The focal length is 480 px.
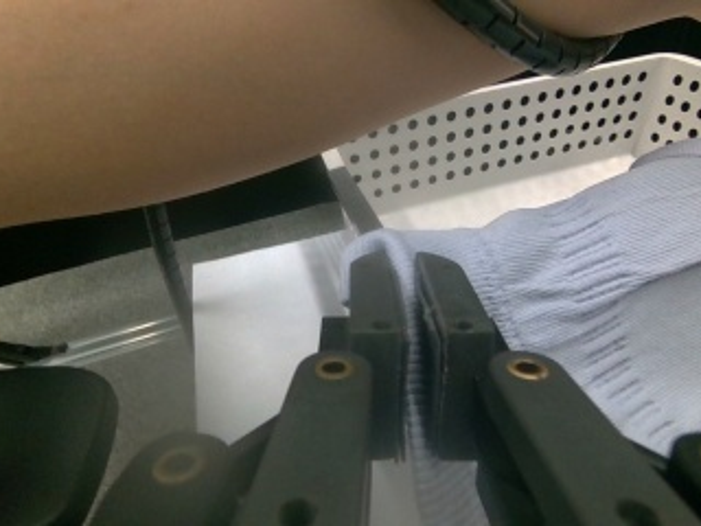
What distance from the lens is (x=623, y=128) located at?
0.388 metres

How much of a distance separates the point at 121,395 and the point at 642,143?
48.28 inches

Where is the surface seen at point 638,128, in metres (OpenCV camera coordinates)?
(0.242, -0.113, 0.392)

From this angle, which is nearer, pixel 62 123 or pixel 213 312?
pixel 62 123

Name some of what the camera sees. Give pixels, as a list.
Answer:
- ribbed cloth (662, 296)

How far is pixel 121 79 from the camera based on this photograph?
0.457ft

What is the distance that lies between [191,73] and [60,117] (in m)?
0.041

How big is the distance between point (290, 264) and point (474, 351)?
280mm

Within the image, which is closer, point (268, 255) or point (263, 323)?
point (263, 323)

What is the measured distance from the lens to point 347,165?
0.343 m

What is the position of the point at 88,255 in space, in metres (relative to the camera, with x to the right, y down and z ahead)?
(-0.790, -0.023, 1.447)

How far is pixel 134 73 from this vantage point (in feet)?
0.456

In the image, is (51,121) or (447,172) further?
(447,172)

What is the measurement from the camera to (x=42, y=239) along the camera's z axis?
1383 millimetres

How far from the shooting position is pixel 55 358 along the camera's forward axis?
1.326 m

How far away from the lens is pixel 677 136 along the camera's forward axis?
1.198 feet

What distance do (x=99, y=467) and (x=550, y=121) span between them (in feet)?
1.207

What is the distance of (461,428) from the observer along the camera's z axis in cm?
7.7
